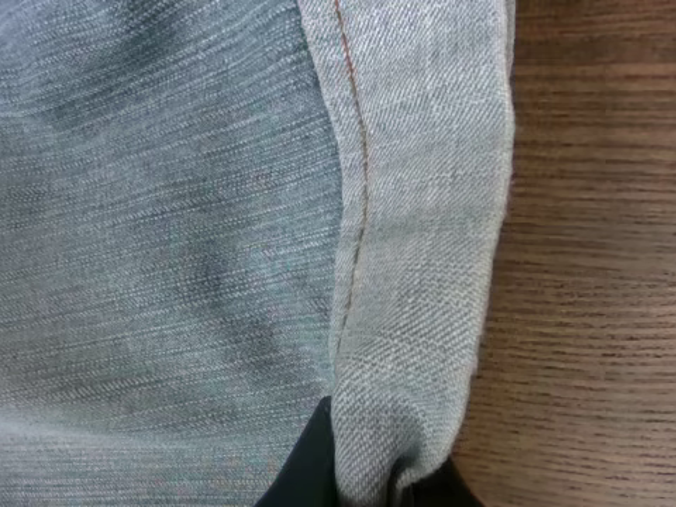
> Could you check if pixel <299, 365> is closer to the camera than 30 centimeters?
Yes.
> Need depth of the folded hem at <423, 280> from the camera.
Somewhere near 8.8 centimeters.
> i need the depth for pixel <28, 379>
I'd estimate 13.3 centimeters.
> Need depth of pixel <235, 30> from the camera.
The depth is 10.6 centimeters.
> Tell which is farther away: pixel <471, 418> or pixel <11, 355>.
Pixel <11, 355> is farther.
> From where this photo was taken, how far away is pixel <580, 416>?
About 9.9 centimeters.
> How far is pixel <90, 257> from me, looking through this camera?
I'd estimate 12.4 centimeters.
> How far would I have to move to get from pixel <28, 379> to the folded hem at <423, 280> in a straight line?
Looks like 11.5 centimeters.
